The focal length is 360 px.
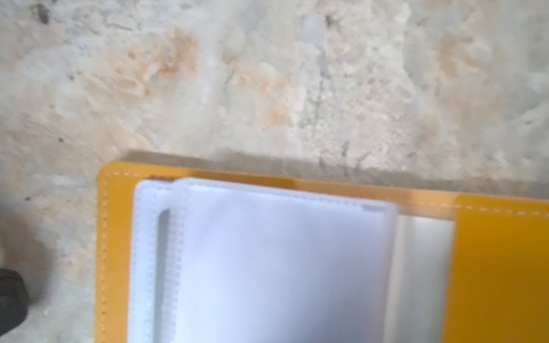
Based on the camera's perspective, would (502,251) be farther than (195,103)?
No

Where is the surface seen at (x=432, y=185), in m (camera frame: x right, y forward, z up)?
(0.045, 0.098, -0.004)

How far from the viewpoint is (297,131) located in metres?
0.108

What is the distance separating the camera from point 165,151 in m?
0.118

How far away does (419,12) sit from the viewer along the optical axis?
10.3 centimetres

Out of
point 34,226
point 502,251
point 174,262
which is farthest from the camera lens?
point 34,226

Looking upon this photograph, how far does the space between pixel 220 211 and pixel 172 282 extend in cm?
2.4

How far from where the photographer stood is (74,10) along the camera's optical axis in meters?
0.128

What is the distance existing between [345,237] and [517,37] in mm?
68

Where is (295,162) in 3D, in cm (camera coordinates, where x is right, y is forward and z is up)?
(0.7, 10.8, 0.1)

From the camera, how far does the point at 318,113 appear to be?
0.352ft

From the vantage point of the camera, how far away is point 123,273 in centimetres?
11.5

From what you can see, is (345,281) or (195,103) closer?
(345,281)

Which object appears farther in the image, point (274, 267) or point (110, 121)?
point (110, 121)

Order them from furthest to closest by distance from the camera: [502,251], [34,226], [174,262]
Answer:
1. [34,226]
2. [174,262]
3. [502,251]

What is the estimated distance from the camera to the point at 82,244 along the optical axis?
0.121 meters

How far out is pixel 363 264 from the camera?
0.286ft

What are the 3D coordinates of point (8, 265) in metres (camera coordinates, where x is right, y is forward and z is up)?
(-0.085, 0.127, -0.030)

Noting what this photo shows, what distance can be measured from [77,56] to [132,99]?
0.021 meters

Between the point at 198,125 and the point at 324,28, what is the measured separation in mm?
45

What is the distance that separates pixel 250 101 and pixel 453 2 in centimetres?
6.2

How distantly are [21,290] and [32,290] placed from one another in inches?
0.41

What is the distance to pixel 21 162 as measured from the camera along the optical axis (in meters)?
0.129
